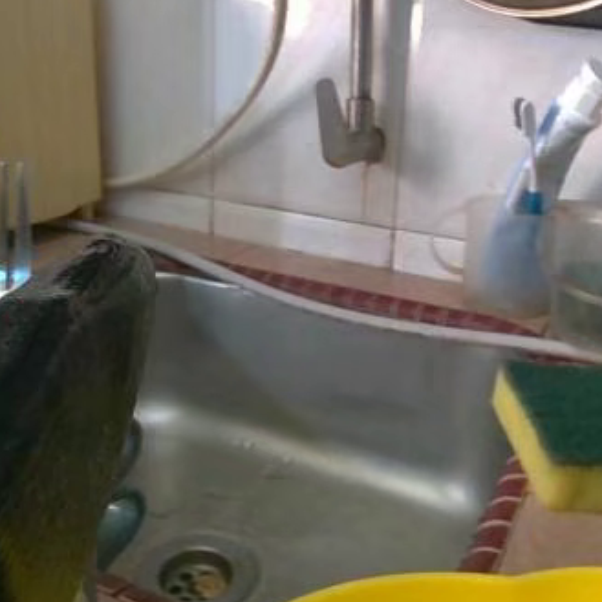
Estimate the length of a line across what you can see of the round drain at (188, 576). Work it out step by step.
True size ≈ 5.0 cm
Edges: (160, 576), (231, 576)
Size in the image = 231 - 160 = 71 px
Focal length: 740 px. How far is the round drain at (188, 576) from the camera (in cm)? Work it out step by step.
Distance = focal length × true size / size in the image = 740 × 5.0 / 71 = 52.1 cm
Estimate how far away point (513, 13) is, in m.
0.54
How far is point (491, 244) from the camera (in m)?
0.54
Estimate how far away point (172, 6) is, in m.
0.70
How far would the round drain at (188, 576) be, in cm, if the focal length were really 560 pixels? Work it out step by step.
Distance = focal length × true size / size in the image = 560 × 5.0 / 71 = 39.4 cm
